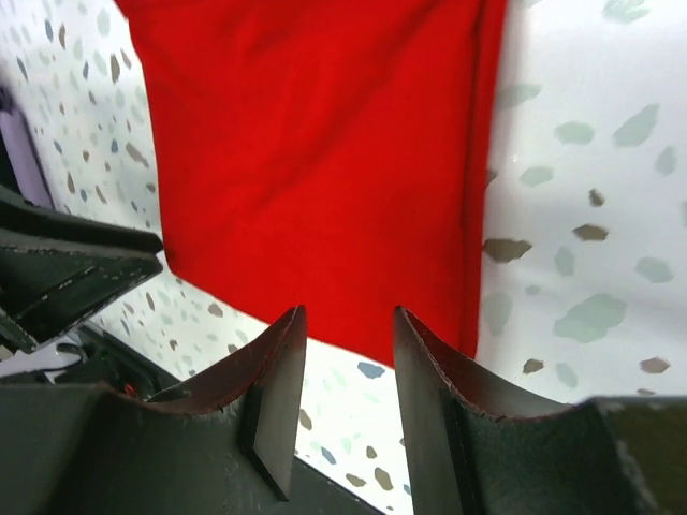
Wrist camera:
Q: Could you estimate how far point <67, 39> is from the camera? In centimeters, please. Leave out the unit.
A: 31.8
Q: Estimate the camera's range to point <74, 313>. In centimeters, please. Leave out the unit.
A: 25.1
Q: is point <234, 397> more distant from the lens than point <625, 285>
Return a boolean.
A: False
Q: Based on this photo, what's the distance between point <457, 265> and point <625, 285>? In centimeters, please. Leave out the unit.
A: 6.1
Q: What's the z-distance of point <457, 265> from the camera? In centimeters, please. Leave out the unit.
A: 17.9
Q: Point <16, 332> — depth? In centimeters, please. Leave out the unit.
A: 23.4
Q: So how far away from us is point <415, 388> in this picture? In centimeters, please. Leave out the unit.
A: 9.5
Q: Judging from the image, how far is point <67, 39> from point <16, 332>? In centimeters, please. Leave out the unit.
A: 22.7
